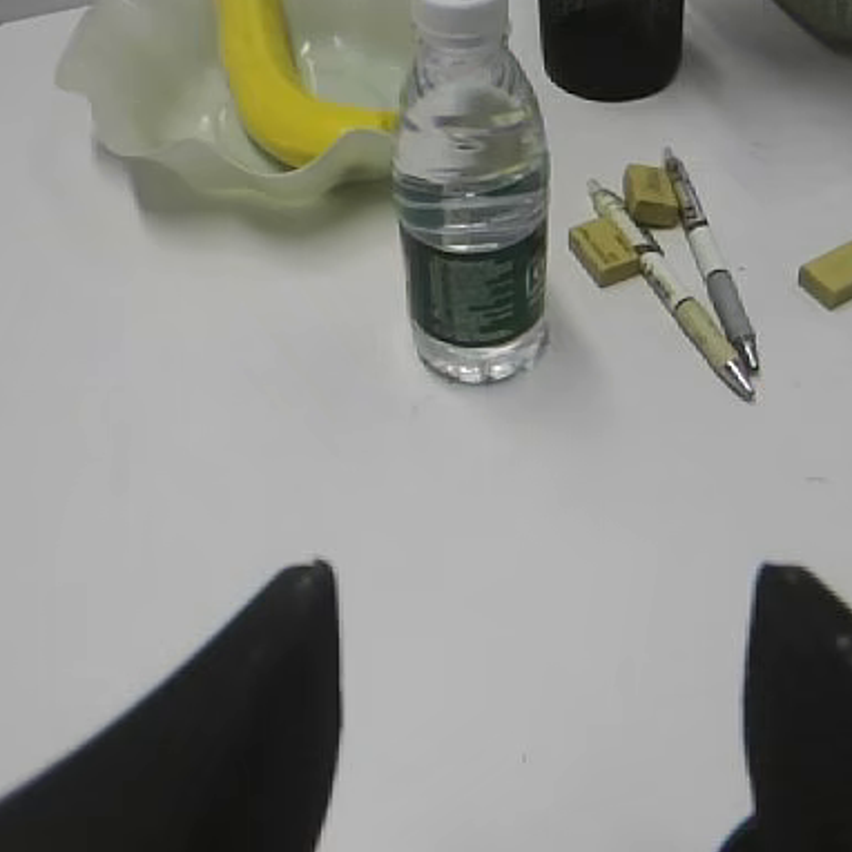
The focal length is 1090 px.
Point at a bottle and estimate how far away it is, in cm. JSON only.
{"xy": [473, 159], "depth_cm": 37.2}
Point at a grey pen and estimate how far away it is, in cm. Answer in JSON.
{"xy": [710, 264], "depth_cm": 50.0}
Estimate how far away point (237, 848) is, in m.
0.085
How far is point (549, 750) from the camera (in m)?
0.352
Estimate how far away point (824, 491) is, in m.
0.418
